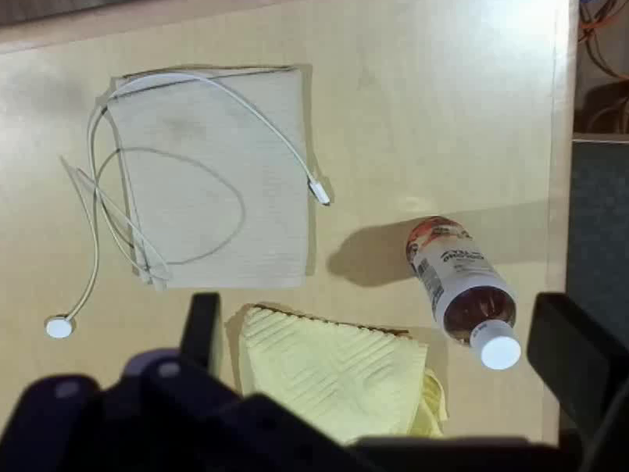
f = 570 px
Q: Does the bottle at (472,299) fit in 38 mm of space side to side?
A: nope
Q: I need to know which is nearer the camera, the bottle at (472,299) or the yellow cloth at (343,371).
A: bottle
